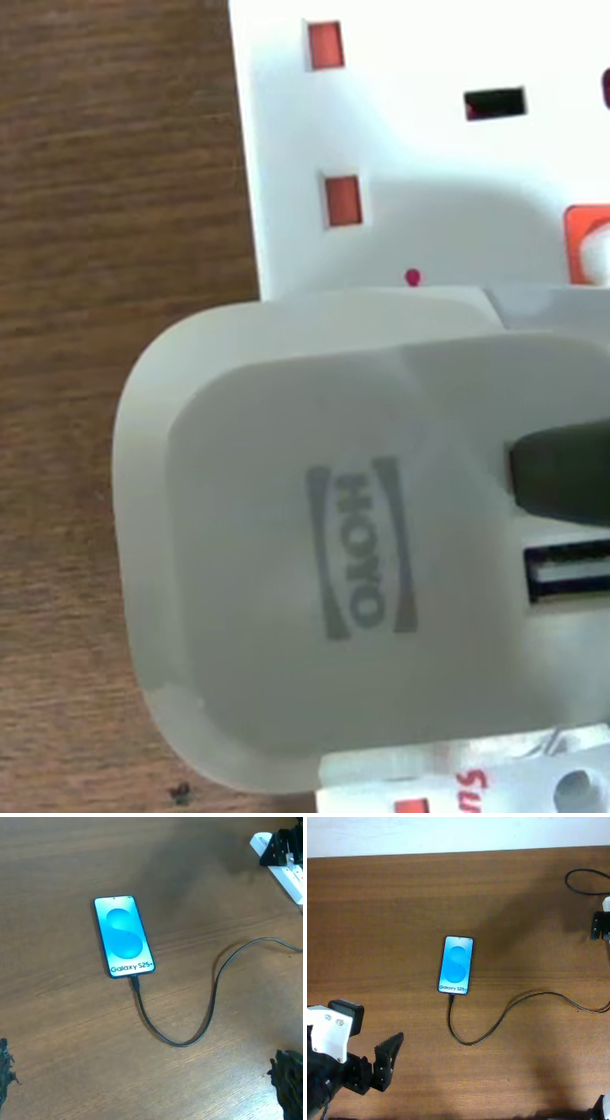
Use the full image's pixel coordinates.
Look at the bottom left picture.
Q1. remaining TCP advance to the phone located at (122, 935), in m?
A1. 0.383

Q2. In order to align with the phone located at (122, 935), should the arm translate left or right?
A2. left

